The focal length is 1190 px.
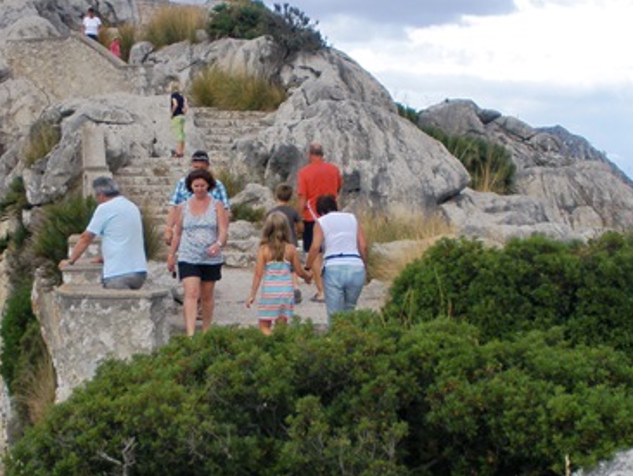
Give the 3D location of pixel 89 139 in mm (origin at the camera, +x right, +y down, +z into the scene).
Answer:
(-2634, -1144, 13684)

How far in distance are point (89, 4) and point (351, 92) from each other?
6.22 m

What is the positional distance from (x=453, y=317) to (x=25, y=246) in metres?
6.16

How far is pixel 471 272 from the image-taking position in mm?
9176

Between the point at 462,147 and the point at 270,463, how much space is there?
14.4m

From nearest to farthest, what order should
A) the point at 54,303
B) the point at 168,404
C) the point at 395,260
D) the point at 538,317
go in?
the point at 168,404 → the point at 538,317 → the point at 54,303 → the point at 395,260

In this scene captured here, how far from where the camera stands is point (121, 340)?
9.71 metres

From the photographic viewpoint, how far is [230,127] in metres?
18.5

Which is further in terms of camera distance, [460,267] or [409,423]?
[460,267]

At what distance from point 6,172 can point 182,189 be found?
593 cm

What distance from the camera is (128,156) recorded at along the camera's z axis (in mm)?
14409

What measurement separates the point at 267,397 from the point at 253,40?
14974mm

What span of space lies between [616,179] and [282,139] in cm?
718

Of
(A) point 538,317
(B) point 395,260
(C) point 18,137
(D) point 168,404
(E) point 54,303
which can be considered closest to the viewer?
(D) point 168,404

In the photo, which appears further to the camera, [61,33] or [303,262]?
[61,33]

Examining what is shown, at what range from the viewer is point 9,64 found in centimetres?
1770

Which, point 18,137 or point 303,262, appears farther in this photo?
point 18,137

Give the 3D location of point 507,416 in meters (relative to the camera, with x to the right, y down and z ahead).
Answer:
(0.96, 0.90, 6.04)

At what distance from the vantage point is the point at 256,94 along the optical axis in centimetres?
1958

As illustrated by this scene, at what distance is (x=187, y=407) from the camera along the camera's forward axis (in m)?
6.17

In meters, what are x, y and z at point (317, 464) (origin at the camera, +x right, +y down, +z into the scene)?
(0.00, 1.14, 5.95)

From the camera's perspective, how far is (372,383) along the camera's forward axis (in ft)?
21.0

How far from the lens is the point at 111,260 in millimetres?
9747
